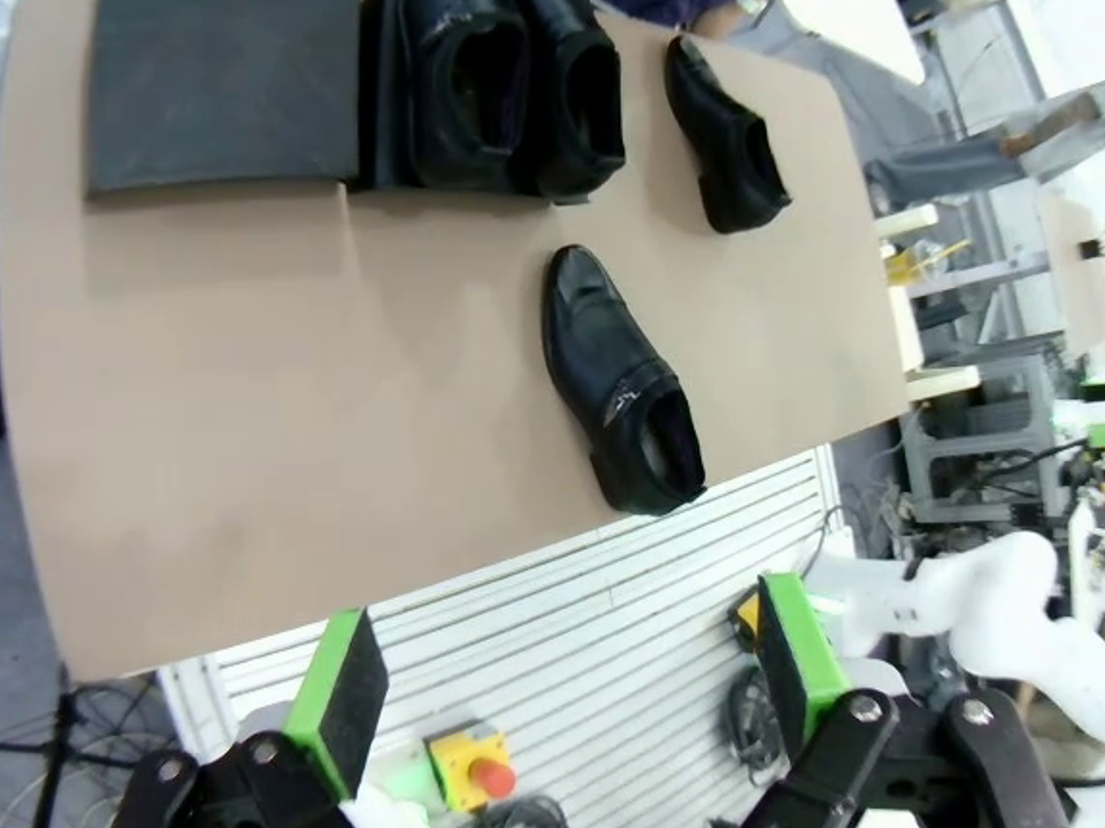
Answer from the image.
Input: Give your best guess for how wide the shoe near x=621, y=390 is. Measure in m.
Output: 0.101 m
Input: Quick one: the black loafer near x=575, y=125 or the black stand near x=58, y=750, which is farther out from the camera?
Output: The black stand
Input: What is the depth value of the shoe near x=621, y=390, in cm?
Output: 62.6 cm
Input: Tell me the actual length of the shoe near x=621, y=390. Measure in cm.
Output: 26.9 cm
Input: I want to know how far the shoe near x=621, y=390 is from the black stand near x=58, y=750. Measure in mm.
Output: 883 mm
